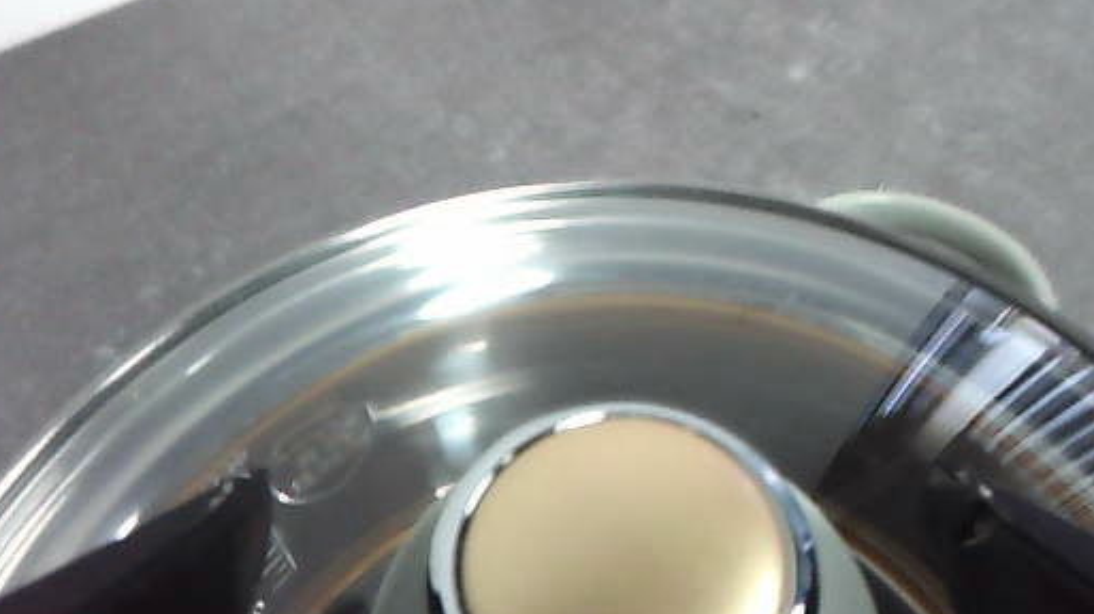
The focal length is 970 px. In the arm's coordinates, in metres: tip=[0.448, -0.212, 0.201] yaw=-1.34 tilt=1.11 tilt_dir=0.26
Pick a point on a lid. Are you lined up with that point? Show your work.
Lid: pixel (367, 363)
Spot straight below the gripper: (599, 495)
Offset right in the picture ≈ -0.052 m
Offset up in the picture ≈ 0.062 m
Picture right, in the arm's axes = (cos(yaw), sin(yaw)) = (cos(-1.34), sin(-1.34)) = (0.229, -0.973)
Picture up, in the arm's axes = (-sin(yaw), cos(yaw)) = (0.973, 0.229)
Move = offset right × picture right + offset up × picture up = -0.052 × (0.229, -0.973) + 0.062 × (0.973, 0.229) = (0.048, 0.065) m
New position = tip + move = (0.448, -0.212) + (0.048, 0.065) = (0.496, -0.147) m
Distance to move = √(0.048² + 0.065²) = 0.081 m
Lined up (within 0.02 m)? 0.081 ≥ 0.02, so no
